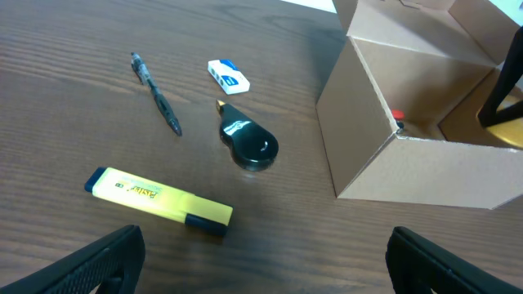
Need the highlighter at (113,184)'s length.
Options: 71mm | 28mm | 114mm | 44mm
114mm
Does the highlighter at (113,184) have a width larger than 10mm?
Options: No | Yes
Yes
